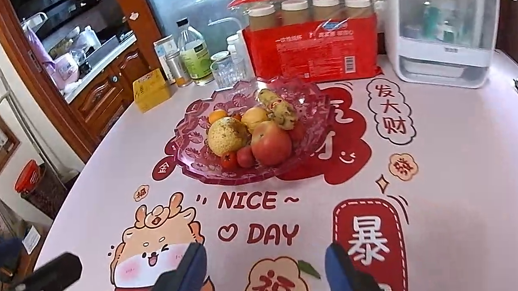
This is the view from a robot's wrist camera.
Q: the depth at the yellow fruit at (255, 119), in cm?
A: 43.9 centimetres, roughly.
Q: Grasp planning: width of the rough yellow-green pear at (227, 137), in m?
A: 0.067 metres wide.
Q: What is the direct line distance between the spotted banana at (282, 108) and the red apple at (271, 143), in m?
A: Somewhere around 0.057 metres.
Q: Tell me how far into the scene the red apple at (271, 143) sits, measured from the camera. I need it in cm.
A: Estimated at 38.1 centimetres.
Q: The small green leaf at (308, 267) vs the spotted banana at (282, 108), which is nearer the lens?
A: The small green leaf is the nearer one.
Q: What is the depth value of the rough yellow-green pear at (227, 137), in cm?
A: 40.9 centimetres from the camera.
